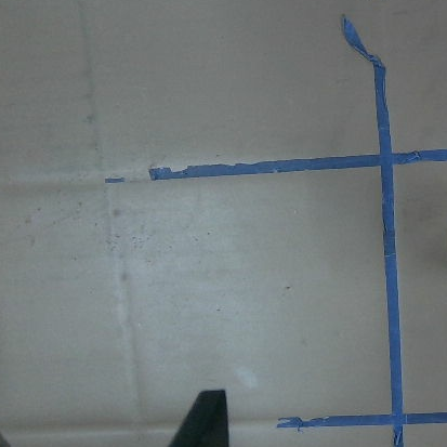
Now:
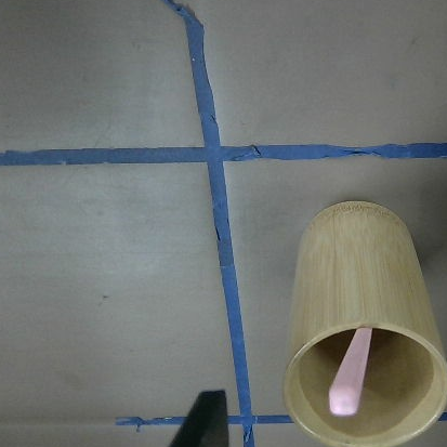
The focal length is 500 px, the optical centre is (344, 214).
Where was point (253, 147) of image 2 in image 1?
[416, 152]
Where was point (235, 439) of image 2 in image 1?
[384, 443]
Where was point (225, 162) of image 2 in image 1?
[394, 165]
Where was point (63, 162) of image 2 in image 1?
[275, 171]
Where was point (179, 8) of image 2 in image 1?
[370, 57]
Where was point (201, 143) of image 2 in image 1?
[378, 151]
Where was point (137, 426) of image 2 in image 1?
[297, 428]
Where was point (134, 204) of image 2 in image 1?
[323, 202]
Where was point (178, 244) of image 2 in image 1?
[352, 236]
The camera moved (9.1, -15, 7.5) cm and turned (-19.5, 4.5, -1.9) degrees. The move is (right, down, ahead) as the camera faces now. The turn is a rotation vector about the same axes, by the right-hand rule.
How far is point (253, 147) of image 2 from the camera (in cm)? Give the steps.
In image 1: (416, 152)
Lens distortion: small
Corrected for the turn = (416, 152) rotated by (19.5, -4.5, 1.9) degrees = (387, -32)
Parallax in y = -32 - 147 = -179 px
Pixels from centre = -32 - 214 = -246 px
Depth = (focal length * move down - pixels from centre * move ahead) / parallax = (500 * (-15) - (-246) * 7.5) / (-179) = (-7500 - (-1845)) / (-179) = -5655 / (-179) = 31.6 cm
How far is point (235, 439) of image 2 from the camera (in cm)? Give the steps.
In image 1: (384, 443)
Lens distortion: small
Corrected for the turn = (384, 443) rotated by (19.5, -4.5, 1.9) degrees = (338, 259)
Parallax in y = 259 - 439 = -180 px
Pixels from centre = 259 - 214 = 45 px
Depth = (focal length * move down - pixels from centre * move ahead) / parallax = (500 * (-15) - 45 * 7.5) / (-180) = (-7500 - 337.5) / (-180) = -7837.5 / (-180) = 43.5 cm
